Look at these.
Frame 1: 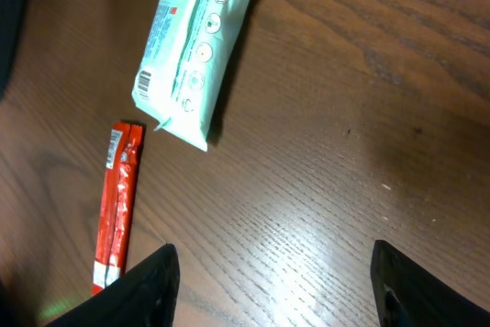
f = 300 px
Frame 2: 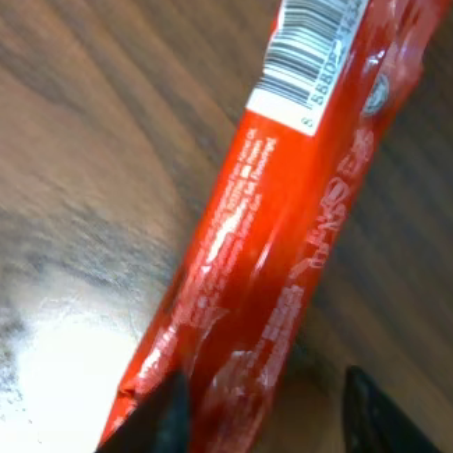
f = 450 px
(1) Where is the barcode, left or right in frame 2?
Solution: Right.
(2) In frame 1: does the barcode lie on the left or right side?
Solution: Left.
